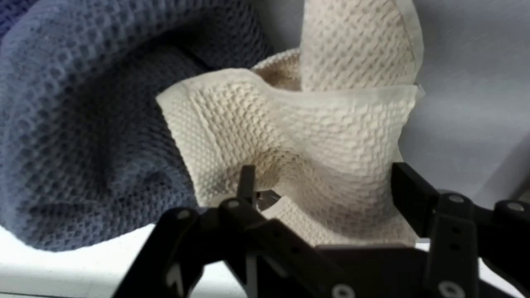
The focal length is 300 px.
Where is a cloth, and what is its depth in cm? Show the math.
Position in the image: (304, 117)
Edge pixels: (167, 122), (405, 122)
Size in pixels = 405 - 167 = 238 px
Real size ≈ 11.0 cm
Distance = focal length × real size / size in pixels = 300 × 11.0 / 238 = 13.9 cm
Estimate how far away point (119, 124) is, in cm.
14.1
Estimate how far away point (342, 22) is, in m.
0.12
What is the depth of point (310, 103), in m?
0.13
